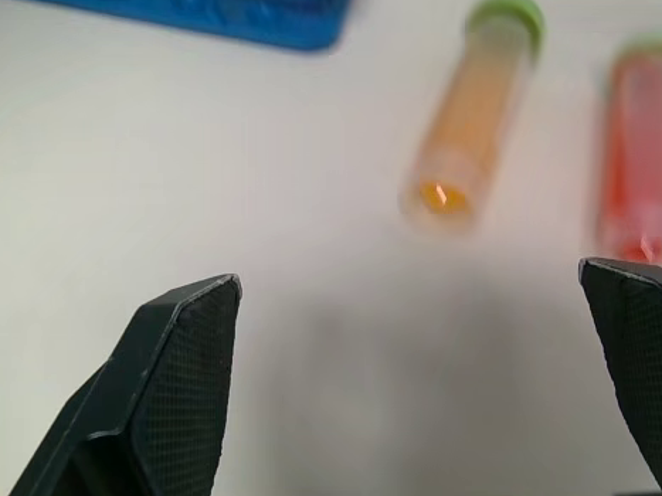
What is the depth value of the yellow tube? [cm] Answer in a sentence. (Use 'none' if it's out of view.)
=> I'd say 20.7 cm.
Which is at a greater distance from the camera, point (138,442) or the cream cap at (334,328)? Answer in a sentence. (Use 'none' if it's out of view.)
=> none
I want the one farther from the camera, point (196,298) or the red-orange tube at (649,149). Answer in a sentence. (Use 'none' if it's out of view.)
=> It's the red-orange tube at (649,149).
